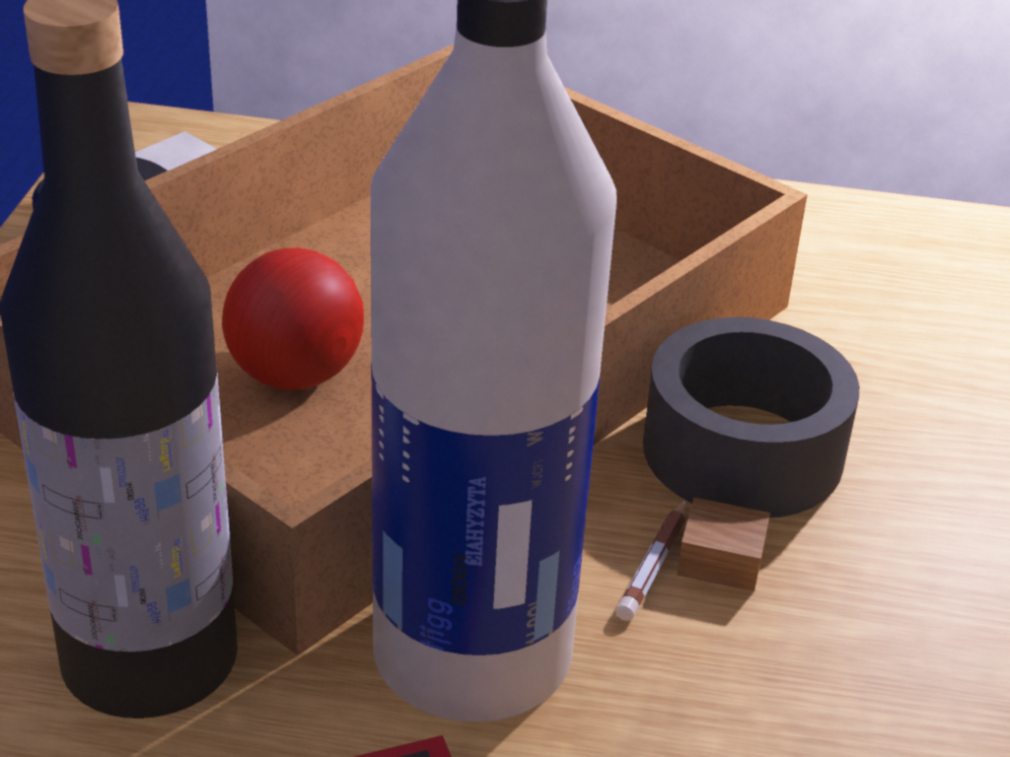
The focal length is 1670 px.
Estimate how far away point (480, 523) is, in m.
0.635
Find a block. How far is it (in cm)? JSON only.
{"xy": [723, 544], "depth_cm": 76.5}
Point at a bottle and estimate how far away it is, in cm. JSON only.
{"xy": [485, 373], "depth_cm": 59.2}
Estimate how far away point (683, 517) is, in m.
0.801
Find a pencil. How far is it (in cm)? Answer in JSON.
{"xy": [651, 564], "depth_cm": 77.1}
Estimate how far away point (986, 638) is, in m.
0.754
